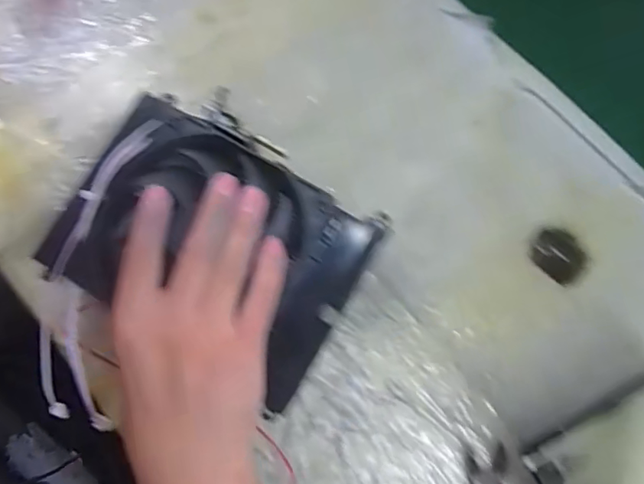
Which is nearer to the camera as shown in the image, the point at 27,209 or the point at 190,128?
the point at 190,128

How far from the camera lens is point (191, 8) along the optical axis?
1.463 ft

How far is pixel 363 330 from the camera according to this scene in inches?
14.89

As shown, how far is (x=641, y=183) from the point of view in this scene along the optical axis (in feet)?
1.340

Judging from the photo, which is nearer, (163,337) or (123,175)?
(163,337)

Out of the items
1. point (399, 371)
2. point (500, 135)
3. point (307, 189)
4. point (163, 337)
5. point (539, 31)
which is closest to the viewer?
point (163, 337)

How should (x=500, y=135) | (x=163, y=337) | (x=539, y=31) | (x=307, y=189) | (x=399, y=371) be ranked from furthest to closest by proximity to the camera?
(x=539, y=31)
(x=500, y=135)
(x=399, y=371)
(x=307, y=189)
(x=163, y=337)

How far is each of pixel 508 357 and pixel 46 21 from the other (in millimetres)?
460

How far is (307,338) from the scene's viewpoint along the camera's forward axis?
308 millimetres

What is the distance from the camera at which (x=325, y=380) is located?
36.9cm

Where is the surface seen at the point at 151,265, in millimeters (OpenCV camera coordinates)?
(-96, 13, 296)

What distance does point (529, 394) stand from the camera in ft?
1.222

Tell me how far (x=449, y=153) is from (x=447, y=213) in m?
0.050

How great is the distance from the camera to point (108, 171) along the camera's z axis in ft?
1.076

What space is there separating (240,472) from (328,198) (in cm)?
15.6

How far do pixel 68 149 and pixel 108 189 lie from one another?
4.56 inches

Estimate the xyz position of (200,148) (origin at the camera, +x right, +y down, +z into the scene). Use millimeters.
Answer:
(-74, -57, 320)

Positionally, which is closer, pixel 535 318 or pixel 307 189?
pixel 307 189

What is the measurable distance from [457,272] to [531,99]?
15.9 cm

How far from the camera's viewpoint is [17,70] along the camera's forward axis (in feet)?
1.414

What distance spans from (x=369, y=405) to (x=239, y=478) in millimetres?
122

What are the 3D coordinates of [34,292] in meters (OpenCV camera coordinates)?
(-0.209, 0.037, 0.382)

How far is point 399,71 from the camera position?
0.430 m
